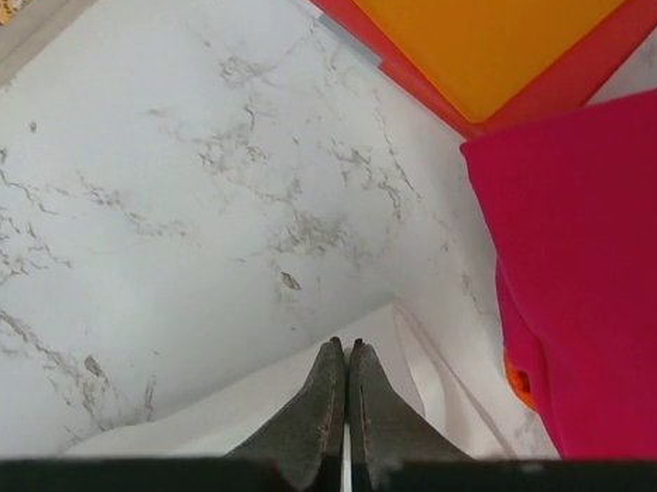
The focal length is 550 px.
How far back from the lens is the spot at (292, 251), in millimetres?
Approximately 295 millimetres.

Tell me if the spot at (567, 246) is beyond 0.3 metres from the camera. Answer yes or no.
no

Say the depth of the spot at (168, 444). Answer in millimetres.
Somewhere near 300 millimetres.

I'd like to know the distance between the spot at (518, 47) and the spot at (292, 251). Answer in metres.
roughly 0.149 metres

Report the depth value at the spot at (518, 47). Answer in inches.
I'd say 10.1 inches.

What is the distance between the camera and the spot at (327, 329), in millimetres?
About 285 millimetres from the camera.

